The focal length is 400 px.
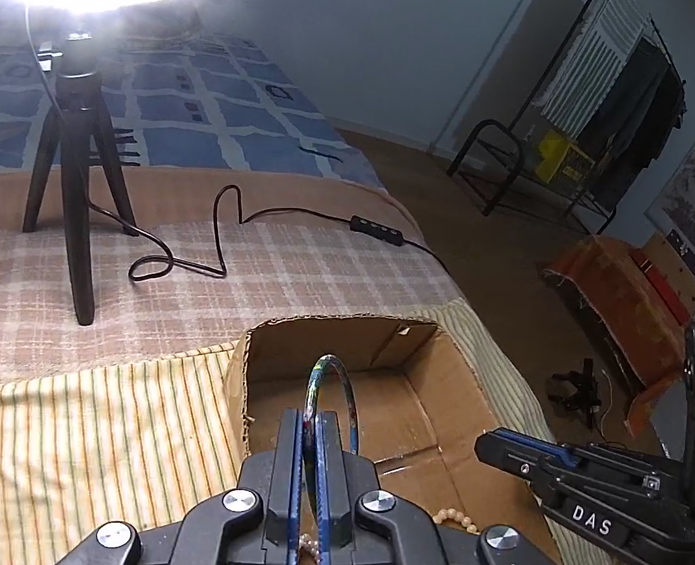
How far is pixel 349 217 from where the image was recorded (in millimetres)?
505

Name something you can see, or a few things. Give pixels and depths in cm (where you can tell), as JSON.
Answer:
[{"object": "open cardboard box", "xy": [439, 423], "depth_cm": 30.1}, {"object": "thin bangle", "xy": [333, 393]}]

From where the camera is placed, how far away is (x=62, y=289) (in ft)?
0.84

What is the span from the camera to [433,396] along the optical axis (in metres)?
0.31

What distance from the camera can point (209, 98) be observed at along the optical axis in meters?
0.67

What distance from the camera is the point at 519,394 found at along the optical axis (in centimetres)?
38.8

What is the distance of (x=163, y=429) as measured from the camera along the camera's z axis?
21.9cm

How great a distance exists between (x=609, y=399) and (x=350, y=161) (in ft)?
4.11

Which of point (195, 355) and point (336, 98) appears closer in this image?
point (195, 355)

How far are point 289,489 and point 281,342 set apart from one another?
18.0 centimetres

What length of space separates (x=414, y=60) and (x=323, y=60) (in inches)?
17.48

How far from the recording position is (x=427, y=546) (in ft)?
0.19

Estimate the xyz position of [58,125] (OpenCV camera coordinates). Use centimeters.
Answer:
(-17.9, -10.7, 19.3)

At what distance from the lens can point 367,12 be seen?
4.551 feet

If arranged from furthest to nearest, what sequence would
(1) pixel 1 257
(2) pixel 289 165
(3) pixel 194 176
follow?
(2) pixel 289 165 > (3) pixel 194 176 > (1) pixel 1 257

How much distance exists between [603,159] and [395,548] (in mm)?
2571

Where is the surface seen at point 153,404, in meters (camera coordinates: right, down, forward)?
(-0.124, 0.077, 0.227)

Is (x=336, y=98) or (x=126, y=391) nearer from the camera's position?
(x=126, y=391)
